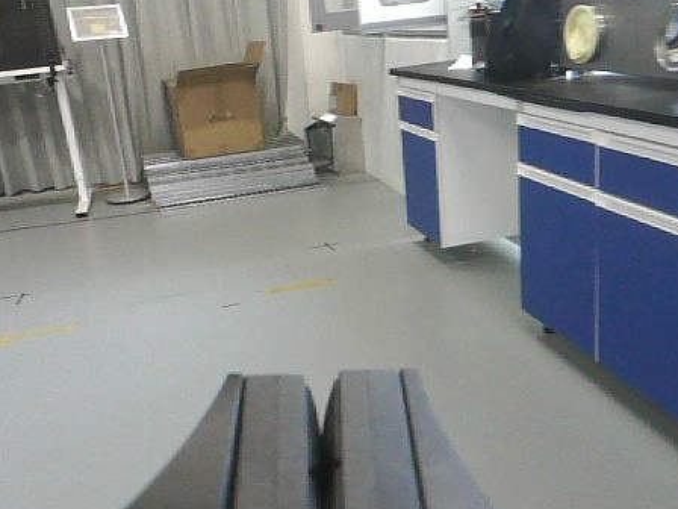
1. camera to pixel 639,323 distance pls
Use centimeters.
176.8cm.
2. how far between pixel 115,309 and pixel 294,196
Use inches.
67.2in.
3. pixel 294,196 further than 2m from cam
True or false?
True.
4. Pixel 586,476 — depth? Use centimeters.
166.1cm.
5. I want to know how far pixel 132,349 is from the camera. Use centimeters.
247.2cm.
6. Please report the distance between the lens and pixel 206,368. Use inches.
90.2in.
